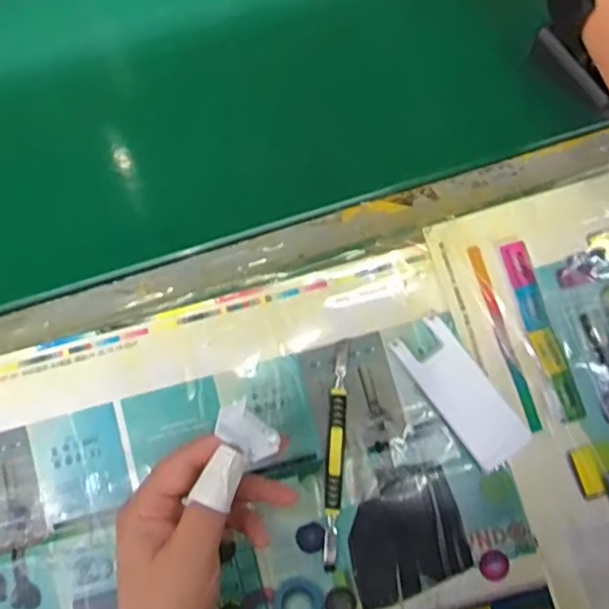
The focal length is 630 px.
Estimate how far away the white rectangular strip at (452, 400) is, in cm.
41.4
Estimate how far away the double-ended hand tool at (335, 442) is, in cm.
41.0
